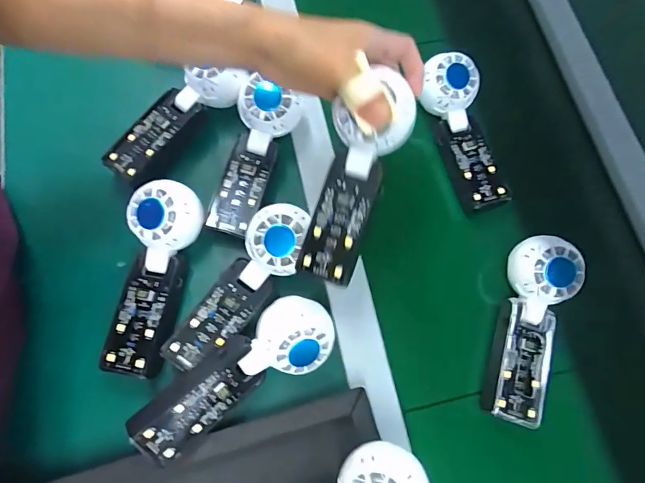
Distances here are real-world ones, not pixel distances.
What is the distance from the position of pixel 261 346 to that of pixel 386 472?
0.128m

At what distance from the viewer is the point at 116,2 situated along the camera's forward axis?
0.261 metres

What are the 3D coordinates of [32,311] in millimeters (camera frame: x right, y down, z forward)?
(-271, 66, 382)

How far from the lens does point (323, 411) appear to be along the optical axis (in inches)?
13.26

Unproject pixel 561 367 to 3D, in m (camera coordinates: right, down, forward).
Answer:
(0.319, 0.169, 0.546)

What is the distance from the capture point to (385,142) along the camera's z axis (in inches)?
12.29

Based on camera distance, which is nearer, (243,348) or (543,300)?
(243,348)

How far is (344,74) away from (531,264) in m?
0.237

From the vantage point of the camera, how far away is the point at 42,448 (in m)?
0.347

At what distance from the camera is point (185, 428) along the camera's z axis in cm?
31.4

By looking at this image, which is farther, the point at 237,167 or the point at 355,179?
the point at 237,167

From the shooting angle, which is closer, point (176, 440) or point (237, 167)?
point (176, 440)

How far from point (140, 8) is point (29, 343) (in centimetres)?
31.3

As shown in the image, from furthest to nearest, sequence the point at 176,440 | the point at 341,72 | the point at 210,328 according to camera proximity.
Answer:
the point at 210,328 → the point at 176,440 → the point at 341,72

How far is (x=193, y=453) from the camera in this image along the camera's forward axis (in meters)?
0.323

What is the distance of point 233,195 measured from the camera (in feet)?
1.284

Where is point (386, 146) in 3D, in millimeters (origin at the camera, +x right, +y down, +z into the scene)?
(50, -74, 318)

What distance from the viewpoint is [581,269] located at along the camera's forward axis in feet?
1.196

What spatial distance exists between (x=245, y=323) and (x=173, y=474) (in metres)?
0.131

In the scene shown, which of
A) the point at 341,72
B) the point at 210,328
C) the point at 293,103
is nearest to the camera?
the point at 341,72

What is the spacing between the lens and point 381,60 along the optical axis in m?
0.307

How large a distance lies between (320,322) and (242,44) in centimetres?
21.8

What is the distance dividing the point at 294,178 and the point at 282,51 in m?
0.174
